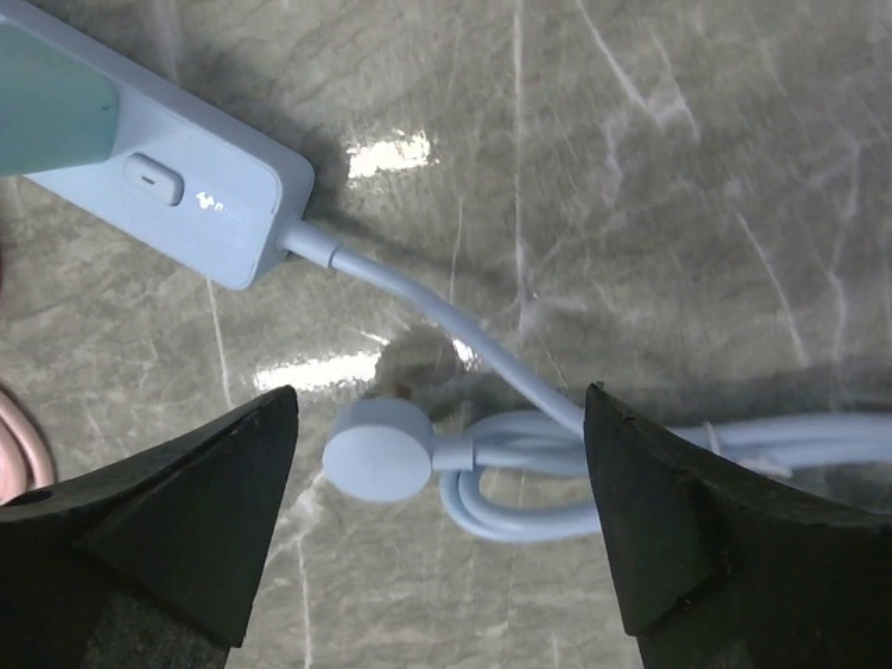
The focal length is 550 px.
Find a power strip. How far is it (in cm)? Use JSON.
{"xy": [193, 181], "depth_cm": 16.0}
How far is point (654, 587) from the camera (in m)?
0.09
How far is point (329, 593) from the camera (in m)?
0.26
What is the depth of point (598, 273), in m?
0.17
